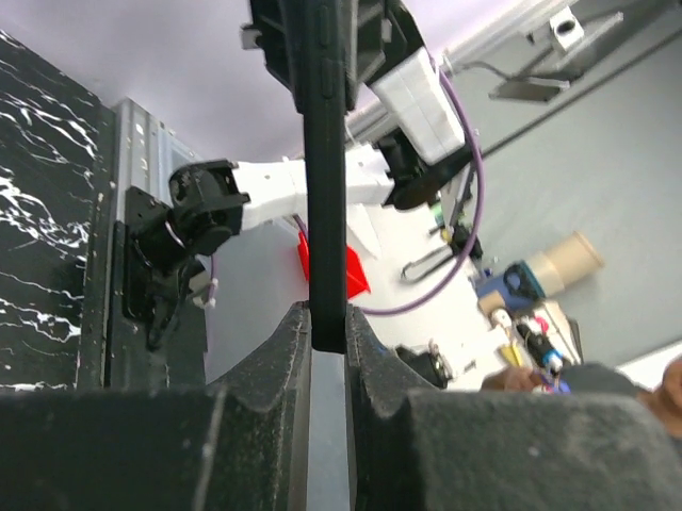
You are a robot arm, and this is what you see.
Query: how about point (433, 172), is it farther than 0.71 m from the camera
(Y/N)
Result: N.
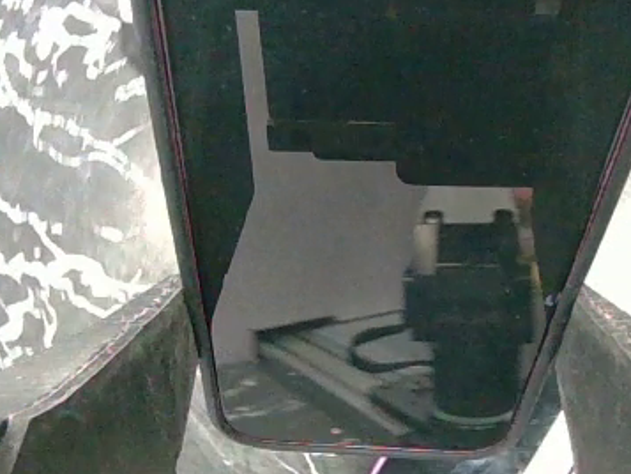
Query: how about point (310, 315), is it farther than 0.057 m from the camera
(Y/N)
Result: Y.
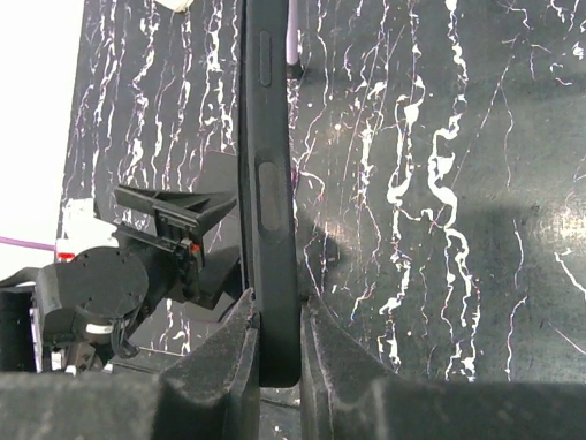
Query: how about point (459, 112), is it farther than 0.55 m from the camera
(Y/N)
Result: N.
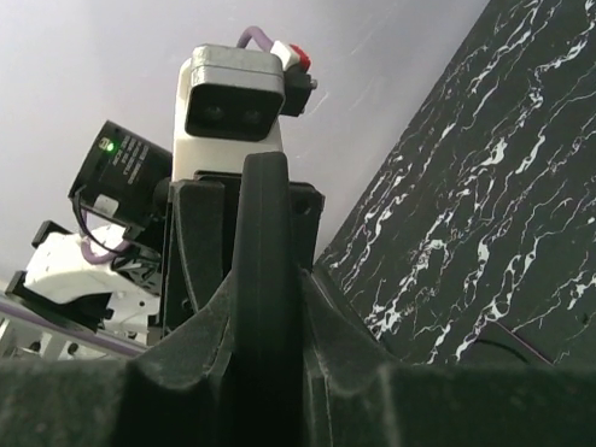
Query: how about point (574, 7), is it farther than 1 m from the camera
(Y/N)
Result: N.
